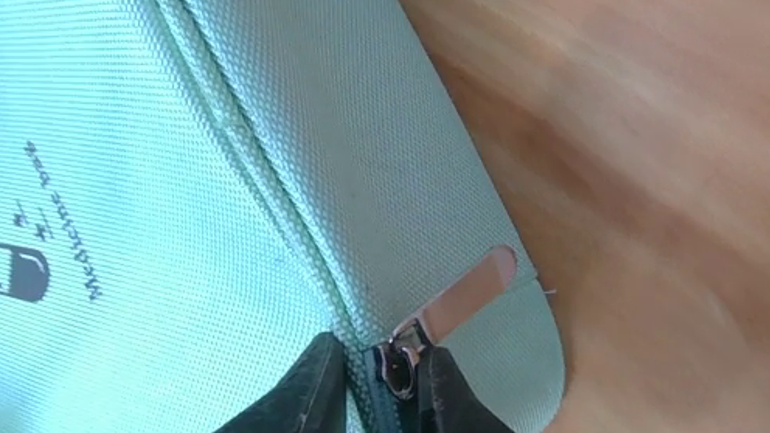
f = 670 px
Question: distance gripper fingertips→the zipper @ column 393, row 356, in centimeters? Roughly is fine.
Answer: Approximately 1 cm.

